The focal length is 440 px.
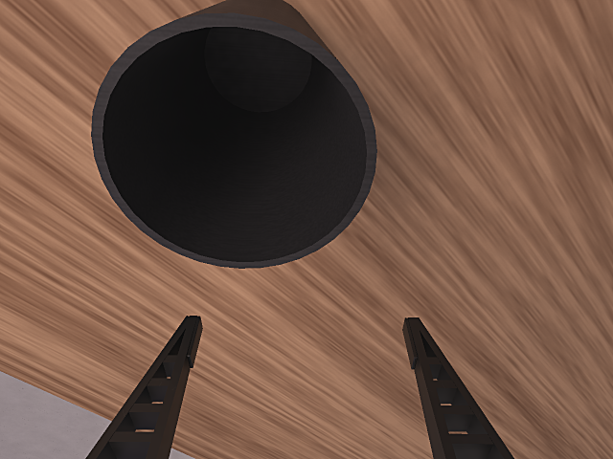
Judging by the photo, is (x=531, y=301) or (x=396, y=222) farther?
(x=531, y=301)

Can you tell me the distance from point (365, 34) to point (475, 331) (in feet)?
0.796

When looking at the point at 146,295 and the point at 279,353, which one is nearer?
the point at 146,295

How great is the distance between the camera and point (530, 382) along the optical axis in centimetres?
38.7

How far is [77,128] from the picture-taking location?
9.17 inches

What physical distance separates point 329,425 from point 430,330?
15.5 cm

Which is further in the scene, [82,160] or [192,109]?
[82,160]

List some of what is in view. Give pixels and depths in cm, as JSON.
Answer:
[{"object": "cup", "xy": [235, 136], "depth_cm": 20.5}]

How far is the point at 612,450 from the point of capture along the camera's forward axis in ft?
1.541

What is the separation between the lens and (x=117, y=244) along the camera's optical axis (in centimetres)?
28.1

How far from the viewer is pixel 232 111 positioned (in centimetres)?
21.8

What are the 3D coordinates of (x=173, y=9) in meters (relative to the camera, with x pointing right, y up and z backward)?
(-0.060, 0.101, -0.200)

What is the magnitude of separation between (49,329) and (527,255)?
1.142ft

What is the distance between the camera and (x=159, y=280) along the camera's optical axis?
30.1cm

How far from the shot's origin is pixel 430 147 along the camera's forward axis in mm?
246

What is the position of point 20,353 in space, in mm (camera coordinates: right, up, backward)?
(-224, -97, -344)

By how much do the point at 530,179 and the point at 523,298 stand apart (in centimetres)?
10.6

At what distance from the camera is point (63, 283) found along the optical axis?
30.0cm
